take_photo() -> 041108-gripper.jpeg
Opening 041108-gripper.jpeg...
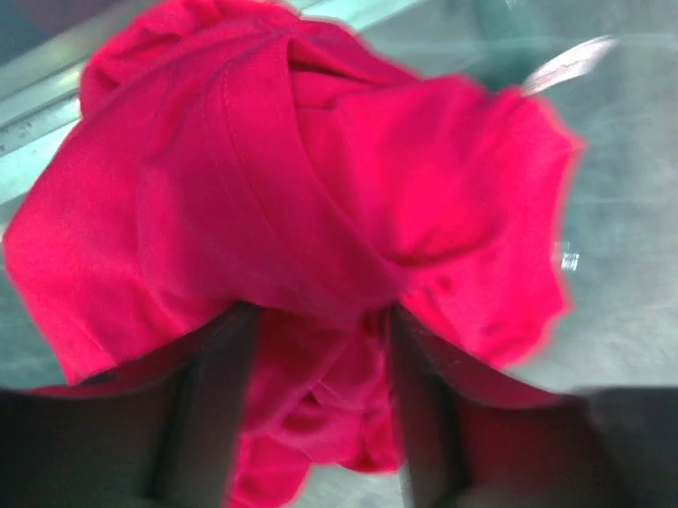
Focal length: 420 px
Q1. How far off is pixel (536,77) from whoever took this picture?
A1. 0.188 m from the camera.

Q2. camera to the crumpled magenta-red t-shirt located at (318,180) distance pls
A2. 0.115 m.

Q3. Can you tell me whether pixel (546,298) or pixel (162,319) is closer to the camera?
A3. Pixel (162,319), by the look of it.

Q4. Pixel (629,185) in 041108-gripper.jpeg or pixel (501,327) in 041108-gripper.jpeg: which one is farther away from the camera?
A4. It's pixel (629,185) in 041108-gripper.jpeg.

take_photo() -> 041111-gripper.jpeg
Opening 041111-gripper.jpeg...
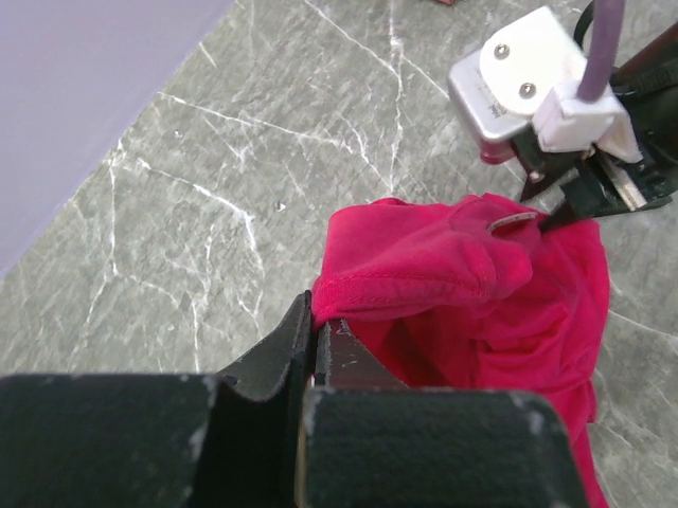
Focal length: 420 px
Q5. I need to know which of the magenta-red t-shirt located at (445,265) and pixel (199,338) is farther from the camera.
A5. It's pixel (199,338).

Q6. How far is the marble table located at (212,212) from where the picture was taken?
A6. Looks like 0.481 m.

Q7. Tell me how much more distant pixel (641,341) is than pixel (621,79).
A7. Approximately 0.123 m.

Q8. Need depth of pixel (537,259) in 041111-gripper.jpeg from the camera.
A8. Estimated at 0.280 m.

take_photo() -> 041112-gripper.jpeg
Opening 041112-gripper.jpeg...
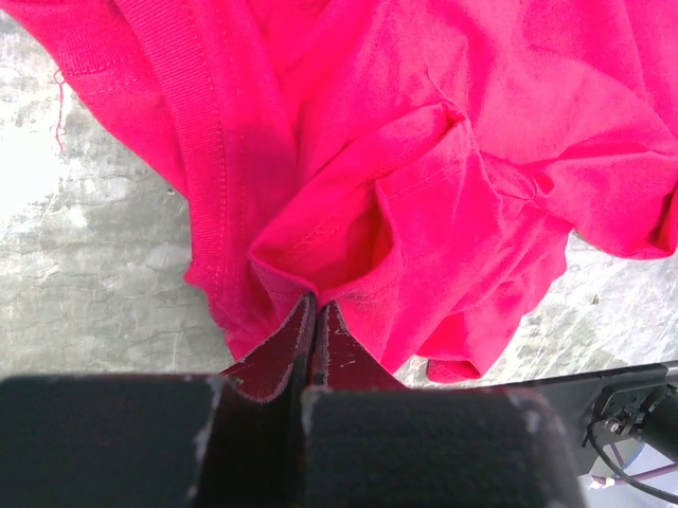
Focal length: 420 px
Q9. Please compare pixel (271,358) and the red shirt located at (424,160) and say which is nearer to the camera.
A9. Pixel (271,358), I think.

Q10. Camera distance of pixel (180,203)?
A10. The camera is 0.168 m from pixel (180,203).

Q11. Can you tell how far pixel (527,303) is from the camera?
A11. Around 0.246 m.

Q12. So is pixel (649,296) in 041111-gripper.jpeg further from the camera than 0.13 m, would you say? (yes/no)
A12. Yes.

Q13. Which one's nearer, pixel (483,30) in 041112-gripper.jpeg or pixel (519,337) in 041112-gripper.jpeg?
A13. Pixel (483,30) in 041112-gripper.jpeg is closer to the camera.

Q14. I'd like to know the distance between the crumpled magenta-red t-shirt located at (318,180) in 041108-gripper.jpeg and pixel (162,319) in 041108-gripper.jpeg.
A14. About 0.068 m apart.

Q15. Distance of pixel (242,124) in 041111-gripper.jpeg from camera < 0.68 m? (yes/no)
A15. Yes.

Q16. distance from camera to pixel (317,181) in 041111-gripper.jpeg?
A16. Around 0.451 m.

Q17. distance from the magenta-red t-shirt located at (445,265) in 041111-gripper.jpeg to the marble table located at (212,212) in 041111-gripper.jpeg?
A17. roughly 0.387 m

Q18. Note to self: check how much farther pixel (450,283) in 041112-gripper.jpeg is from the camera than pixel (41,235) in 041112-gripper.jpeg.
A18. About 0.061 m further away.

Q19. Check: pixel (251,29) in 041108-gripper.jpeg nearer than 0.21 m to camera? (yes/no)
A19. Yes.

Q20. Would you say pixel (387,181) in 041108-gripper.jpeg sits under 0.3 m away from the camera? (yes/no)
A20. Yes.

